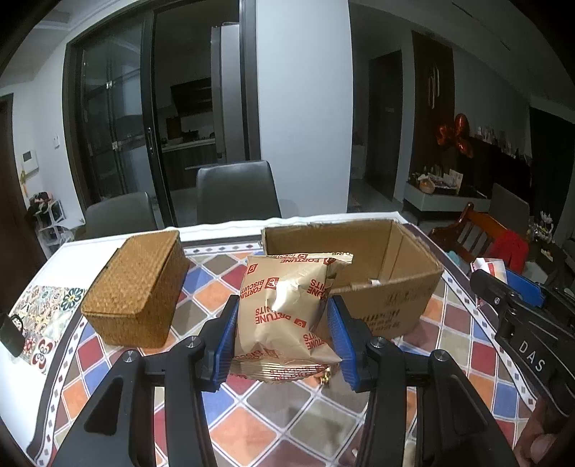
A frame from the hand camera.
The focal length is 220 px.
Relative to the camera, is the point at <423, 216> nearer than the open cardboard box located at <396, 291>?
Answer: No
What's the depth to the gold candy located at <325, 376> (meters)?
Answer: 0.268m
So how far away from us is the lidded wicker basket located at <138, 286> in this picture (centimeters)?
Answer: 31.0cm
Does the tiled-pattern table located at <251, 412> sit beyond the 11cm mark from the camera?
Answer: Yes
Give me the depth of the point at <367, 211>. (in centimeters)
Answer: 246.4cm
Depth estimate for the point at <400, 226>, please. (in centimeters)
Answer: 34.0cm
